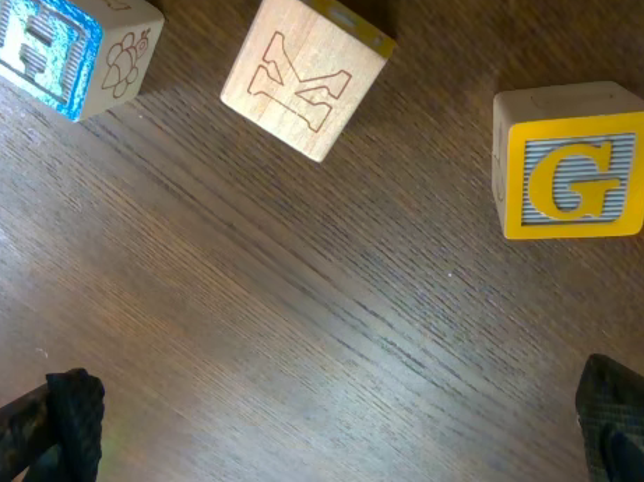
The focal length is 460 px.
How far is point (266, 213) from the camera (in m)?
0.160
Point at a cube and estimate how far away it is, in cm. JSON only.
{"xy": [574, 132], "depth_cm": 10.0}
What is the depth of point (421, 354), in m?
0.178
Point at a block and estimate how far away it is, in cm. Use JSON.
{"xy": [315, 53], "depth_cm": 10.4}
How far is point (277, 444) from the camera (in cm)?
22.6
